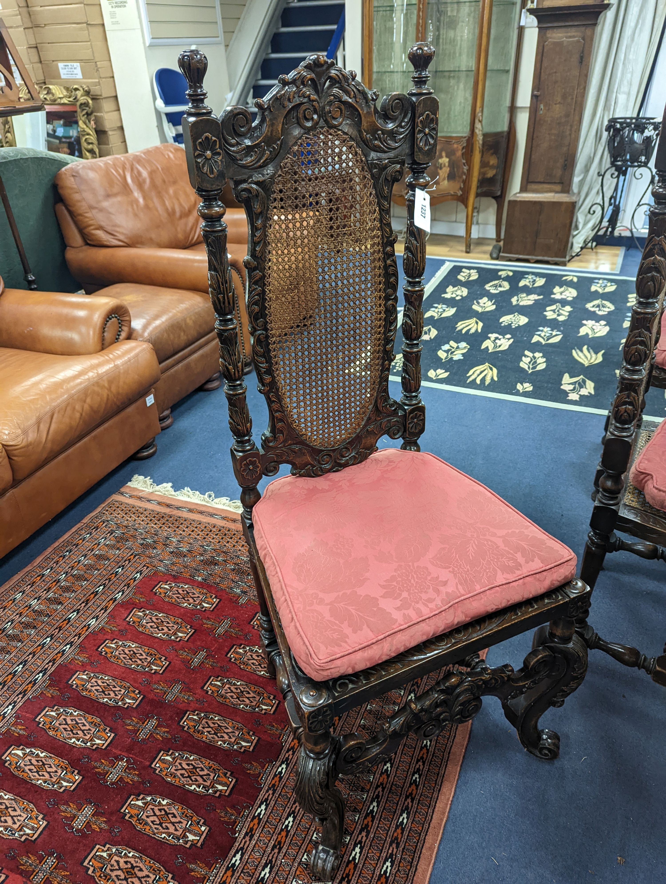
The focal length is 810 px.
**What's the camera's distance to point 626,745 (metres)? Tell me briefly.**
Approximately 1.56 meters.

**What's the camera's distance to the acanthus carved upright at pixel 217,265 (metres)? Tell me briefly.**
Approximately 1.32 meters.

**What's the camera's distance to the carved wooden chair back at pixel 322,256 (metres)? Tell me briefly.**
Approximately 1.42 meters.

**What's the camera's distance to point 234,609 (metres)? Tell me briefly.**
Approximately 1.90 meters.

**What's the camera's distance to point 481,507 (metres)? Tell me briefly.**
Approximately 1.43 meters.

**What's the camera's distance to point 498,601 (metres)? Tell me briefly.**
Approximately 1.29 meters.

